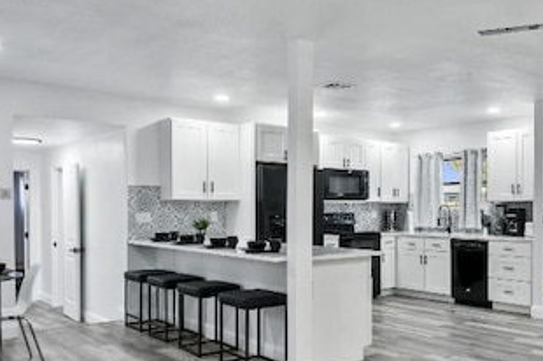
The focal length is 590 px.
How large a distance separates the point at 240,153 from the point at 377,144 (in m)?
2.34

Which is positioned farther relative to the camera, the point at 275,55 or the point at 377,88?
the point at 377,88

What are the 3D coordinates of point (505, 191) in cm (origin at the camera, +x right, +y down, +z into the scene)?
(303, 15, 722)

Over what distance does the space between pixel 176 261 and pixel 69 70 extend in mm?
2130

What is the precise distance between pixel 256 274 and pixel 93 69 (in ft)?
7.70

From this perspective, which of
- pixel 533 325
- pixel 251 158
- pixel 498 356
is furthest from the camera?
pixel 251 158

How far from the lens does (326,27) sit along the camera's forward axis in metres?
4.06

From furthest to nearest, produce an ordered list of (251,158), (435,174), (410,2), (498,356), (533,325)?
(435,174) > (251,158) > (533,325) > (498,356) > (410,2)

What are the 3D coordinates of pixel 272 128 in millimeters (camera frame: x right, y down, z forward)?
(45, -617, 7215)

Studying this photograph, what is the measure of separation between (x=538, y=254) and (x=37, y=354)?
5207mm

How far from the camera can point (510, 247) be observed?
264 inches

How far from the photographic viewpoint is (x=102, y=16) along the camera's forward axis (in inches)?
162

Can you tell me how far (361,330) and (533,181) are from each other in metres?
3.34

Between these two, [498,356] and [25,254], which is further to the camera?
[25,254]

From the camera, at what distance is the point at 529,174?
273 inches

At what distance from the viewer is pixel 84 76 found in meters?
5.98

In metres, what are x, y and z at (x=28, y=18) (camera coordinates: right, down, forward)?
(-1.53, -1.05, 4.25)

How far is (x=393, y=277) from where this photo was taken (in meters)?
8.27

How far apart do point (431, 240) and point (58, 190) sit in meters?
4.84

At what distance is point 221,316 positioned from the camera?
5.47 meters

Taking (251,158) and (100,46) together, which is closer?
(100,46)

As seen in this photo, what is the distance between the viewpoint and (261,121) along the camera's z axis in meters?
7.44

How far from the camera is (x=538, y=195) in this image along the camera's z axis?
6439 mm
